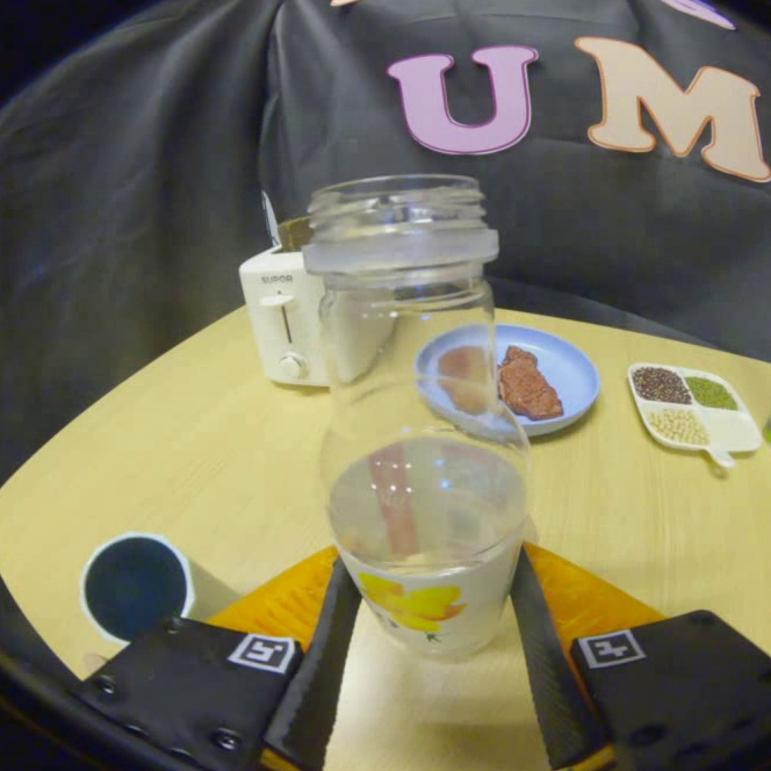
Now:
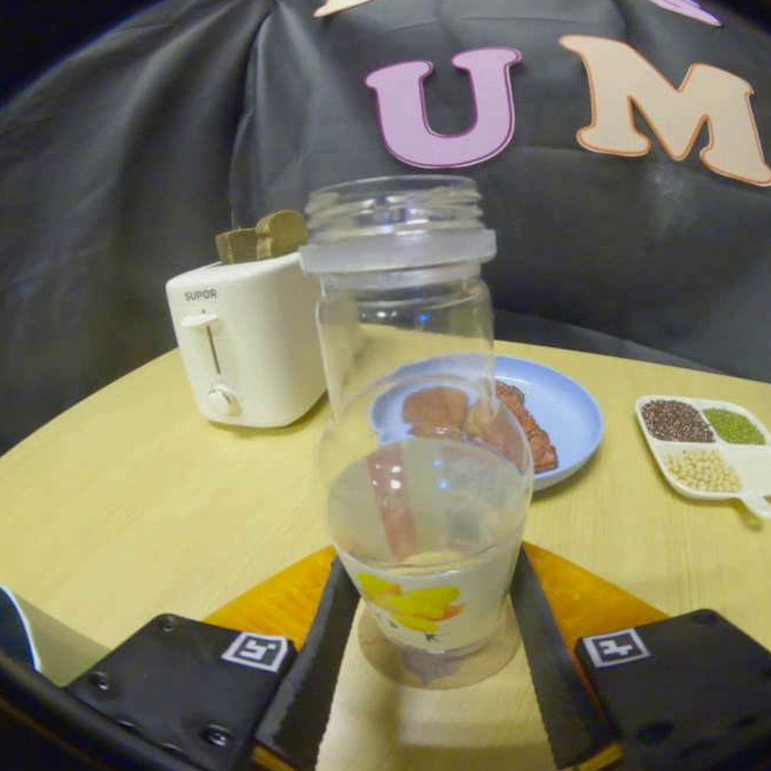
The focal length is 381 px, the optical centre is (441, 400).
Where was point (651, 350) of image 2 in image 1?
[651, 323]
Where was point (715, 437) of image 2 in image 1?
[693, 400]
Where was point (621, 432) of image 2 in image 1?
[614, 392]
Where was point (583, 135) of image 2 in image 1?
[593, 131]
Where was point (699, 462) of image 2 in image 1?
[676, 419]
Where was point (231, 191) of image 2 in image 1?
[263, 172]
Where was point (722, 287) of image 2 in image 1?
[716, 271]
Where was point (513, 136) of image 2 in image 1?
[529, 129]
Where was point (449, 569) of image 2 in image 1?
moved
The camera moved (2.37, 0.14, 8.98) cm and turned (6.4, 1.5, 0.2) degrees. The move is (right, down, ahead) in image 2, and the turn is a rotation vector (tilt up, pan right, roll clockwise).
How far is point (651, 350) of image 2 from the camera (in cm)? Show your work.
Same point in image 1: (651, 323)
Lens distortion: too large to triangulate
Depth by eye: about 60.9 cm
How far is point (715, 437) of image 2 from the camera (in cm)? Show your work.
Same point in image 1: (693, 400)
Lens distortion: too large to triangulate
Depth by eye: about 28.2 cm
